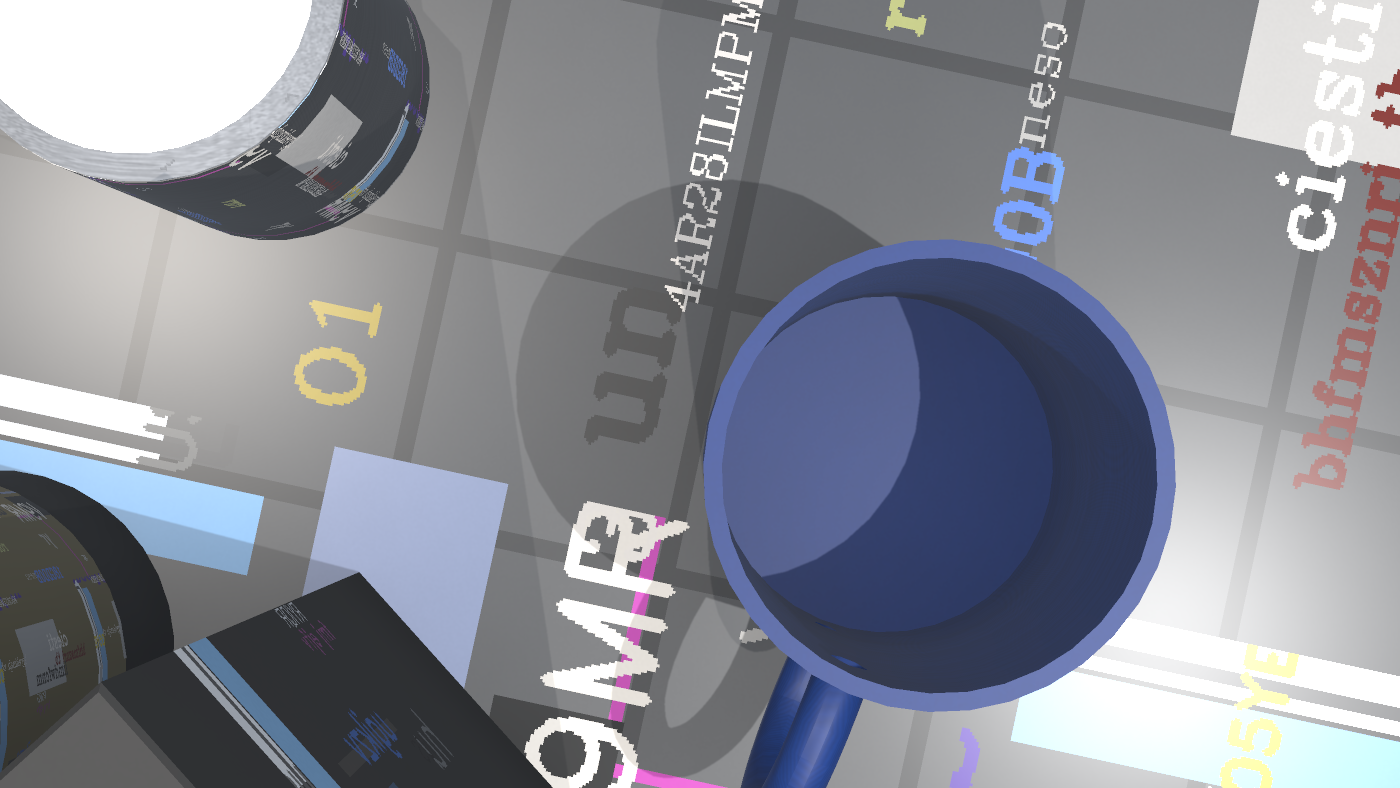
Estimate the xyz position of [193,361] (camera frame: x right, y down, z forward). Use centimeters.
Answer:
(-10.7, -0.7, 47.9)

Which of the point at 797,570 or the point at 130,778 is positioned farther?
the point at 797,570

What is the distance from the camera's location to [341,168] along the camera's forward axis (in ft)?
1.385

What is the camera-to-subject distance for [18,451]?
0.478m

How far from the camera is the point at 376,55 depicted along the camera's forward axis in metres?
0.401

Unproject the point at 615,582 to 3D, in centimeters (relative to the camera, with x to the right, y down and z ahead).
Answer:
(-1.8, 4.0, 47.8)

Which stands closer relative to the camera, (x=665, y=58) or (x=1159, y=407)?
(x=1159, y=407)

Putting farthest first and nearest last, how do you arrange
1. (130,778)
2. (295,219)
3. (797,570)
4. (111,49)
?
(797,570)
(295,219)
(111,49)
(130,778)

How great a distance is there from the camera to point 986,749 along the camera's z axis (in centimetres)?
47.7

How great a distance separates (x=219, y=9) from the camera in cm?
35.7

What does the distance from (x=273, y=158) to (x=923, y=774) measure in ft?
0.642

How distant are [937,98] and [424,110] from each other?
0.355 ft

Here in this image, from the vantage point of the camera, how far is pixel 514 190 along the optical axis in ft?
1.572

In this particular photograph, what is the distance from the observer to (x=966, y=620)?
1.510 feet

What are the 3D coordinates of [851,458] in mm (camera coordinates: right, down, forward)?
(32, 14, 474)

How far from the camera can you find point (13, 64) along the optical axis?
14.06 inches

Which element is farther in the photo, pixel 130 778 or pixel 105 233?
pixel 105 233

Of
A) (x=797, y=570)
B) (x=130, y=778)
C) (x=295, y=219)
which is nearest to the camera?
(x=130, y=778)

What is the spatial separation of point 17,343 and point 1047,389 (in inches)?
8.51

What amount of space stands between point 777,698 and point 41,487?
0.509ft

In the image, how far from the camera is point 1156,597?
478 mm

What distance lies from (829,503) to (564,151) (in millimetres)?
93

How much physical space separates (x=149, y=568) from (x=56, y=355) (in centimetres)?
5.0
